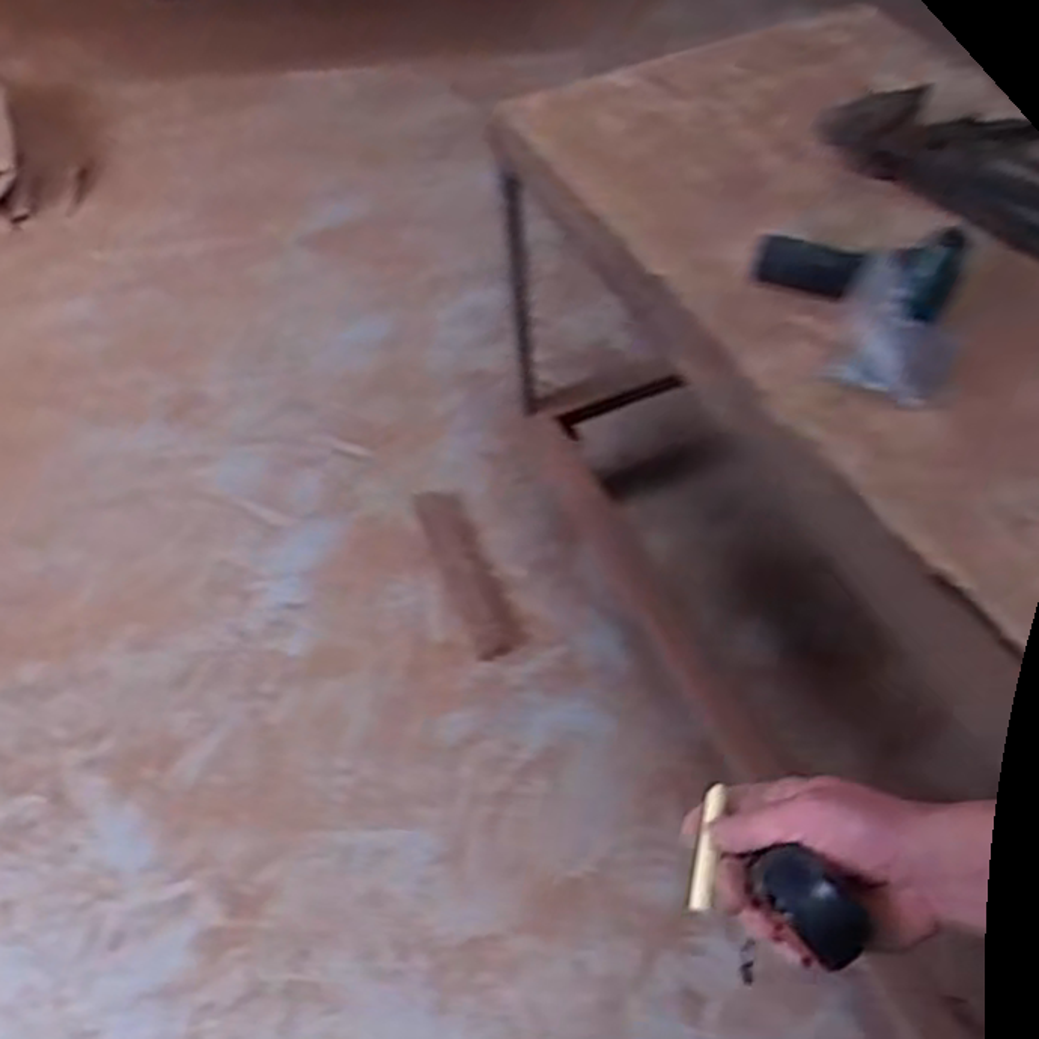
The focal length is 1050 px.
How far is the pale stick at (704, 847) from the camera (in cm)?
56.1
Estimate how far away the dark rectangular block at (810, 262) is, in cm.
109.1
